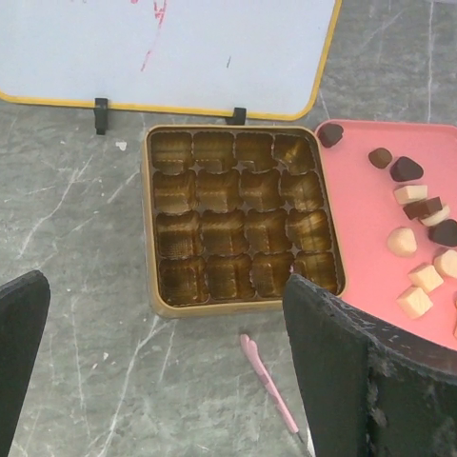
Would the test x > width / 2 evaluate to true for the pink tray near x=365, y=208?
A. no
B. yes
B
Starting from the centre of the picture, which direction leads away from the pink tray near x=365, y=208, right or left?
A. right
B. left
B
